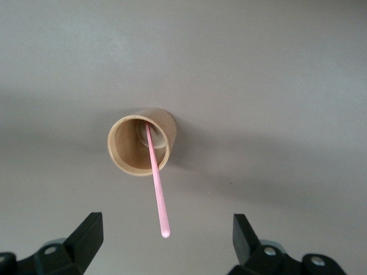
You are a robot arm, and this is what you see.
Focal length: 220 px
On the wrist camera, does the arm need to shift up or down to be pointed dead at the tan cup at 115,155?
Up
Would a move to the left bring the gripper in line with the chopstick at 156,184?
Yep
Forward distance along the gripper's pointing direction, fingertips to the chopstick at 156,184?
103 mm
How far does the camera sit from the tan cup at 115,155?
296 mm
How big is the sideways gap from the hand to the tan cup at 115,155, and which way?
Left: 81 mm
